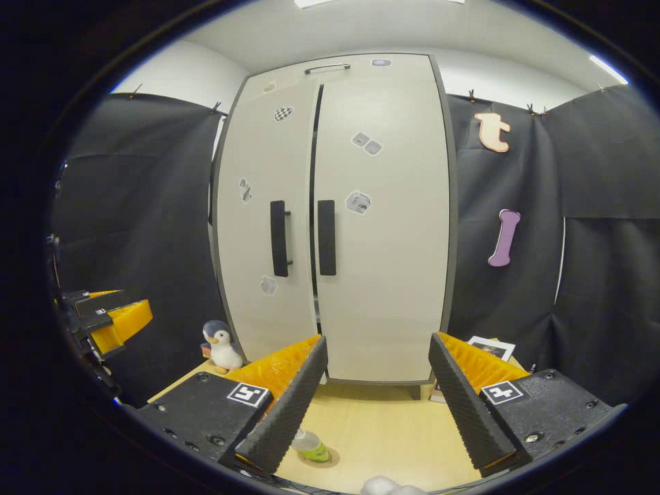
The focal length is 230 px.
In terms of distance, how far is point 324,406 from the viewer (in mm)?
510

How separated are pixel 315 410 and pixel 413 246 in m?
0.61

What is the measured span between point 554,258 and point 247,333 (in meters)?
1.35

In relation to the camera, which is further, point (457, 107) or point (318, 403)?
point (457, 107)

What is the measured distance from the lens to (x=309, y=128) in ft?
1.33

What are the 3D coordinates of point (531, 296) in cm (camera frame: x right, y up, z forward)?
(100.0, -28.5, 73.6)

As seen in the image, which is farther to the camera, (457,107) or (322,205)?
(457,107)

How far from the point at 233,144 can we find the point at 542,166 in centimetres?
130.9

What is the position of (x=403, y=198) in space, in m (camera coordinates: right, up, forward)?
(0.131, 0.103, 0.375)

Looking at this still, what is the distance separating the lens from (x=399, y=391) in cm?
53.8

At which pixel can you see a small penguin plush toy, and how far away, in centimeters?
(222, 348), 66.6 centimeters

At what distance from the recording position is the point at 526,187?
70.4 cm

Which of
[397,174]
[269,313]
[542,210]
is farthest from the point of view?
[542,210]

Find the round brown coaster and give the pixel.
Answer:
(328, 456)

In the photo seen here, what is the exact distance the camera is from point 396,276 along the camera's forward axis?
403mm

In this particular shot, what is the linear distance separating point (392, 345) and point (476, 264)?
0.70 metres

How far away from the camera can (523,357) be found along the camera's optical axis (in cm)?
75.6

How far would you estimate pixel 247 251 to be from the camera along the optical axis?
1.602 feet

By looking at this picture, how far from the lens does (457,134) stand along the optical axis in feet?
2.66
